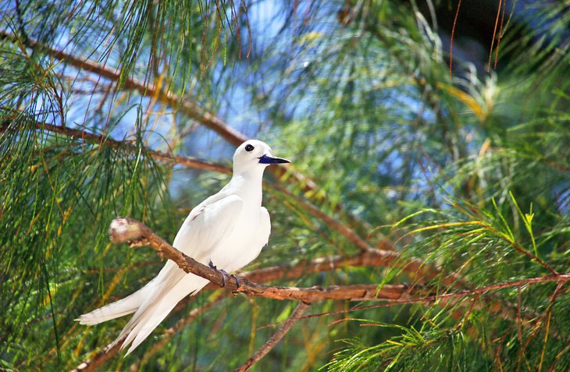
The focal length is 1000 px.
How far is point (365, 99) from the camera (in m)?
1.578
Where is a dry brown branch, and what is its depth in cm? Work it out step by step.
Position in the image: (245, 285)
Edge pixels: (112, 239), (404, 297)
Apparent span = sqrt((404 - 112)^2 + (297 - 239)^2) = 298 px
True span: about 31.5 cm
Depth = focal length * true span / apparent span = 1000 * 31.5 / 298 = 105.7 cm
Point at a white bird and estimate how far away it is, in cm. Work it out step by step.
Position in the image: (204, 242)
Edge pixels: (113, 344), (282, 158)
Apparent span = sqrt((282 - 113)^2 + (344 - 158)^2) = 251 px
True span: about 27.2 cm
Depth = focal length * true span / apparent span = 1000 * 27.2 / 251 = 108.4 cm
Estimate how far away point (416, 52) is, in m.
1.577
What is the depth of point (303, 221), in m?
1.476
